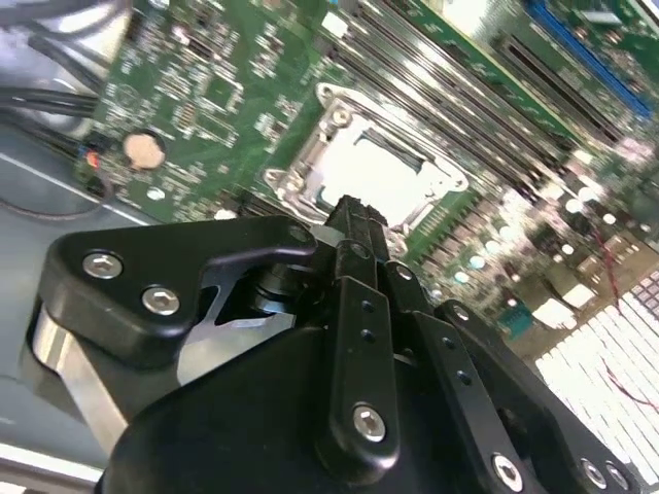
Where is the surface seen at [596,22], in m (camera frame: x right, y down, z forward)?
(0.106, -0.088, 0.159)

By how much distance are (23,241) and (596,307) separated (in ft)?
1.051

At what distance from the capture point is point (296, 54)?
0.658ft

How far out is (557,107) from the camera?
21.7 centimetres

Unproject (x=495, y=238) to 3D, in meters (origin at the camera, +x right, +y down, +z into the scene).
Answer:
(0.108, -0.004, 0.261)

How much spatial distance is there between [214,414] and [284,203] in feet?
0.617

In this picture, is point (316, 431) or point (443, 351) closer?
point (316, 431)

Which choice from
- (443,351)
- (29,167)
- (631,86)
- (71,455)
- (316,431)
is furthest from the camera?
(29,167)

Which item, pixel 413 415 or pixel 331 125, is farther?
pixel 331 125

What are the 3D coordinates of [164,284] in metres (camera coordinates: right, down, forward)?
(-0.029, 0.007, 0.073)

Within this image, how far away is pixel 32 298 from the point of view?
0.555 feet

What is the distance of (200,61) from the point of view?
20.1 centimetres

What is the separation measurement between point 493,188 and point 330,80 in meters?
0.116

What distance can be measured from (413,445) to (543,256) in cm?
24.1

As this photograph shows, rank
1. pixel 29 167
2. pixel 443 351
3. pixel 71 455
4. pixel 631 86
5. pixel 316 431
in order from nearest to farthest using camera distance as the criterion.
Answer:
1. pixel 316 431
2. pixel 443 351
3. pixel 71 455
4. pixel 631 86
5. pixel 29 167

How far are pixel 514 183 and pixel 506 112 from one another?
4.3cm

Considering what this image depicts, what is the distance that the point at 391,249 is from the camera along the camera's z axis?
26.2 centimetres

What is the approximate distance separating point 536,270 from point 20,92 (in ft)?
1.073

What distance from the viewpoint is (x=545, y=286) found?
0.267m

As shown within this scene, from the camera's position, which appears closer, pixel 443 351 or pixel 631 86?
pixel 443 351

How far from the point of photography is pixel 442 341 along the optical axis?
0.092 meters

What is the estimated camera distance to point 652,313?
227 mm

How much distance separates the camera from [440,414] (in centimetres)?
7.5
